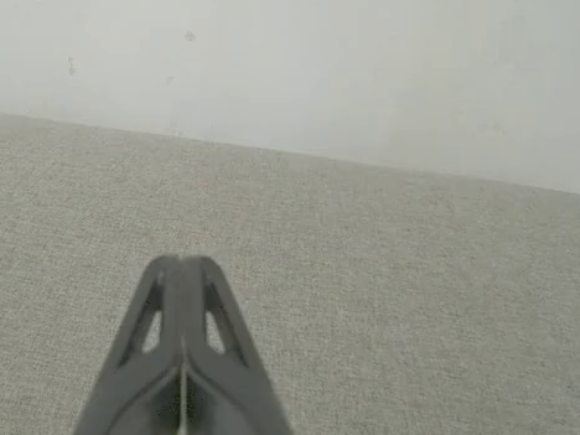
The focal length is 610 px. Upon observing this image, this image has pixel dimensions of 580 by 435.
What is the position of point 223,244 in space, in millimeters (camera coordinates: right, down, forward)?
(-40, 16, 366)

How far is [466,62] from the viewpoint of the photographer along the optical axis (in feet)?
2.013

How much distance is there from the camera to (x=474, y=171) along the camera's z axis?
0.672m

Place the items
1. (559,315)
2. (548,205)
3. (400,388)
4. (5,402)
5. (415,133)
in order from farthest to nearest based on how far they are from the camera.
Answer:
(415,133) > (548,205) > (559,315) > (400,388) > (5,402)

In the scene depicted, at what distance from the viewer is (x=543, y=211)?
489 millimetres

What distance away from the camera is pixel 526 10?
1.931ft

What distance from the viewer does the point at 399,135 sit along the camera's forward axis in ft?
2.147

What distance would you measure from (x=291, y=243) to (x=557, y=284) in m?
0.165

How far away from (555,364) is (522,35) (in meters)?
0.366

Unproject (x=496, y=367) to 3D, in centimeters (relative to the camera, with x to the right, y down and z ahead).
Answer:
(10.3, 7.6, 32.3)

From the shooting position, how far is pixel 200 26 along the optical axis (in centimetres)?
59.9

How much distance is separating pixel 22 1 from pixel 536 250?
51.6 cm

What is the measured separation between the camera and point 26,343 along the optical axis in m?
0.273

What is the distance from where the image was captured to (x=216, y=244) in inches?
14.36

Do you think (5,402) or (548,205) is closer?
(5,402)

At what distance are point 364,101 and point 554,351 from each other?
1.155 ft

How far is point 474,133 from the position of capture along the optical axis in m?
0.651

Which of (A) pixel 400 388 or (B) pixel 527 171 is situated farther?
(B) pixel 527 171

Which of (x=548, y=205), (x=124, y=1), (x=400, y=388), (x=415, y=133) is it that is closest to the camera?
(x=400, y=388)

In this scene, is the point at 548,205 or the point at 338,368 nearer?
the point at 338,368

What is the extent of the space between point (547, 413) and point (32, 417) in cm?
23.8

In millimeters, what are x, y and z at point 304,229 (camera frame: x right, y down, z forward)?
(8, 8, 398)

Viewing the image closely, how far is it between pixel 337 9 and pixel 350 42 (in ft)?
0.111
